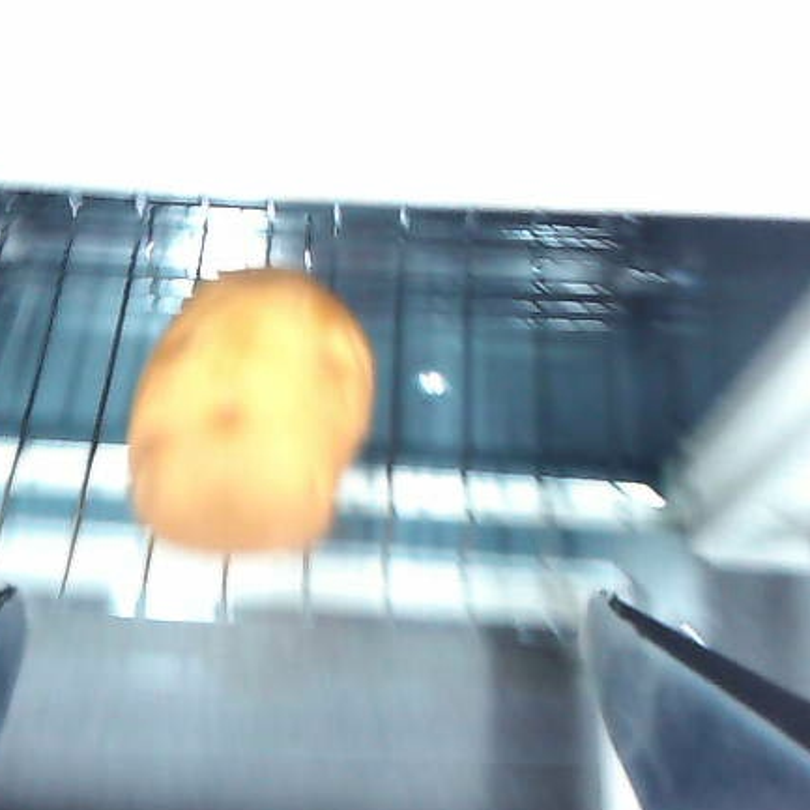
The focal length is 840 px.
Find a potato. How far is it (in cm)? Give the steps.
Location: (249, 410)
Endpoints: (228, 553), (275, 270)
Size in pixels = √((275 − 228)² + (553 − 270)²) = 287 px
Real size ≈ 7.6 cm
Depth = focal length × real size / size in pixels = 840 × 7.6 / 287 = 22.2 cm
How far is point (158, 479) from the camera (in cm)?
21.0
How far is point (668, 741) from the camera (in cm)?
8.6
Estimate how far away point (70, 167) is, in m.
0.143
